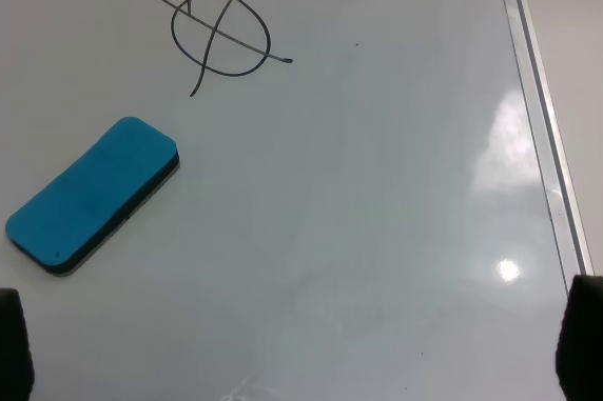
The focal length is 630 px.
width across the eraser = 5.1 cm
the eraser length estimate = 11.4 cm
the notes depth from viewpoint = 49.5 cm
